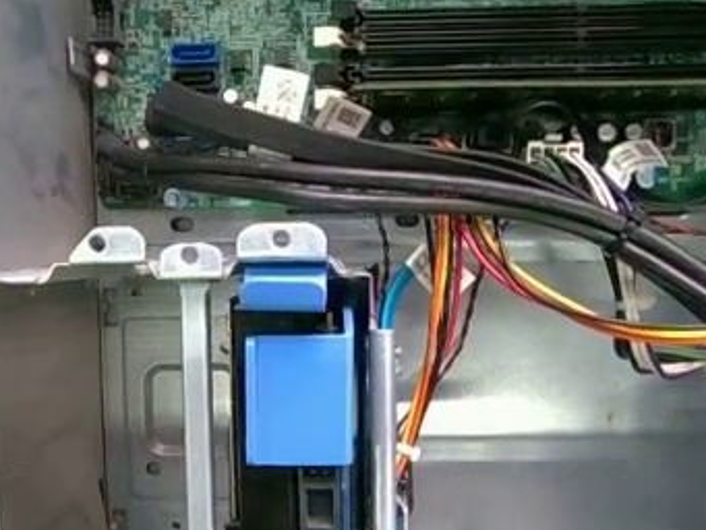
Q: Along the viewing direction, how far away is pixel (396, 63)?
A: 29.3 cm
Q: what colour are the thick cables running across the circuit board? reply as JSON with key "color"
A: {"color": "black"}
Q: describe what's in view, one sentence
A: An open metal computer case with a green circuit board at the top, thick black cables crossing over it, multicoloured wires on the right and a blue plastic part mounted in a bay below.
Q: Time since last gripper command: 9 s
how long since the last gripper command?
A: The last gripper command was 9 s ago.
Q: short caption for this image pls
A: Inside of an opened computer chassis
